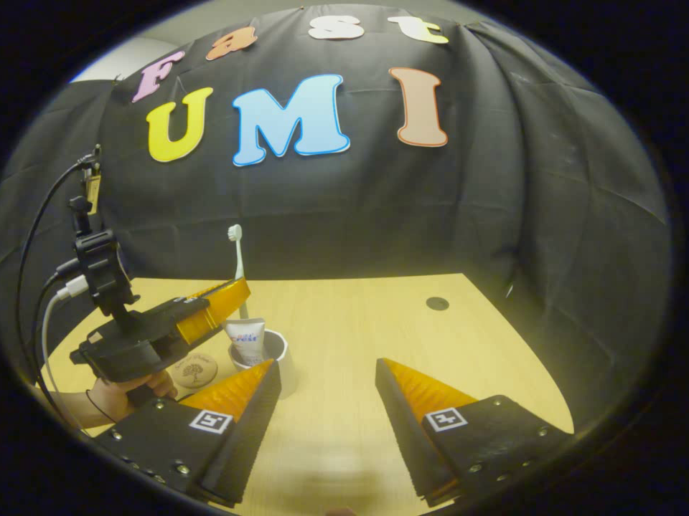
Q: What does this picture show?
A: A fisheye view of a light wooden table with a cup holding a tube, a toothbrush, and black and orange grippers, in front of a dark cloth with colorful letters.
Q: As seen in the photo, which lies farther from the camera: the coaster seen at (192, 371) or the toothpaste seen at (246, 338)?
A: the coaster
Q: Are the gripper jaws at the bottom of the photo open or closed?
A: They are open.
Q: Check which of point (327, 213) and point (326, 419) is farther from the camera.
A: point (327, 213)
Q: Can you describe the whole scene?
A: Two open black and orange jaws reach over a light wooden table, and a hand on the left holds another gripper device with cables attached. A cup with a tube in it, a toothbrush and a round coaster with a tree design are on the left side of the scene. Behind the table hangs a black cloth with colorful letters that spell "Fast UMI".
